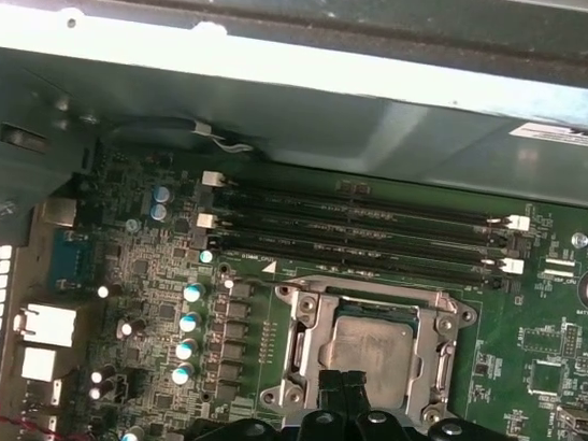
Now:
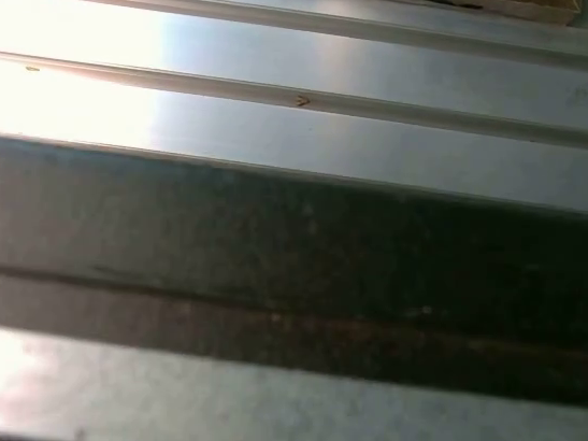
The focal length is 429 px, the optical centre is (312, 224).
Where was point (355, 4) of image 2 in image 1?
out of view
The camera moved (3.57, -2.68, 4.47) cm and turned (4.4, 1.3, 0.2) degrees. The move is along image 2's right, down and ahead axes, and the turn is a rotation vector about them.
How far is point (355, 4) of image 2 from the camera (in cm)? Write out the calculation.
In image 1: out of view, so can't triangulate
Depth ≈ 21.2 cm
